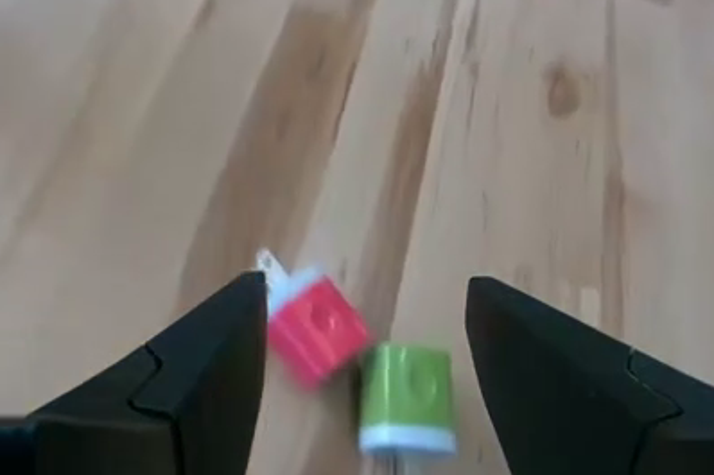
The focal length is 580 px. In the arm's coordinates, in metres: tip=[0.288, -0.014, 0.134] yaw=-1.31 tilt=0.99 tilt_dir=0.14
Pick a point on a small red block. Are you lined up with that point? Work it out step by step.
Small red block: pixel (314, 334)
Going straight down, the gripper lands at: (282, 464)
Error right in the image ≈ 0.007 m
Error up in the image ≈ 0.037 m
Image right, in the arm's axes = (cos(yaw), sin(yaw)) = (cos(-1.31), sin(-1.31)) = (0.258, -0.966)
Image up, in the arm's axes = (-sin(yaw), cos(yaw)) = (0.966, 0.258)
Move = error right × image right + error up × image up = 0.007 × (0.258, -0.966) + 0.037 × (0.966, 0.258) = (0.038, 0.003) m
Goal = tip + move = (0.288, -0.014) + (0.038, 0.003) = (0.326, -0.011) m
Length of the move = √(0.038² + 0.003²) = 0.038 m
Lined up (within 0.02 m)? 0.038 ≥ 0.02, so no
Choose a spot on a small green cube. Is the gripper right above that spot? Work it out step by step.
Small green cube: pixel (406, 398)
Going straight down, the gripper lands at: (282, 464)
Error right in the image ≈ 0.038 m
Error up in the image ≈ 0.016 m
Image right, in the arm's axes = (cos(yaw), sin(yaw)) = (cos(-1.31), sin(-1.31)) = (0.258, -0.966)
Image up, in the arm's axes = (-sin(yaw), cos(yaw)) = (0.966, 0.258)
Move = error right × image right + error up × image up = 0.038 × (0.258, -0.966) + 0.016 × (0.966, 0.258) = (0.025, -0.033) m
Goal = tip + move = (0.288, -0.014) + (0.025, -0.033) = (0.313, -0.047) m
Length of the move = √(0.025² + (-0.033)²) = 0.041 m
Lined up (within 0.02 m)? 0.041 ≥ 0.02, so no
